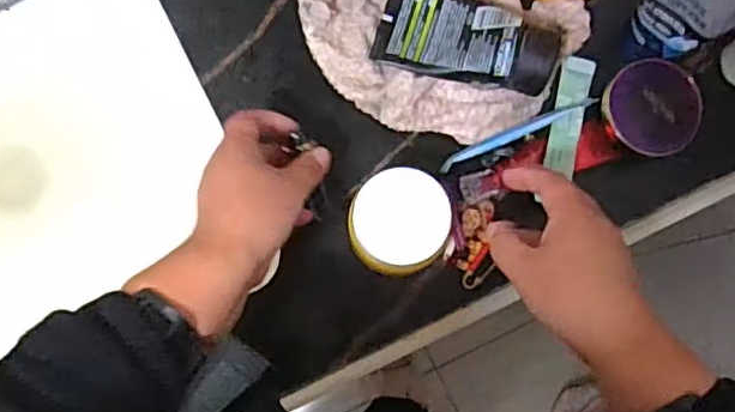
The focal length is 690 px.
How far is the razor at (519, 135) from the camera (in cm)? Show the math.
Edge pixels: (441, 168), (597, 99)
True span across the line of sight ~ 12.9 cm
Span in pixels = sqrt((597 - 441)**2 + (168 - 99)**2) = 171 px
Depth = focal length * true span / span in pixels = 690 * 12.9 / 171 = 52.1 cm
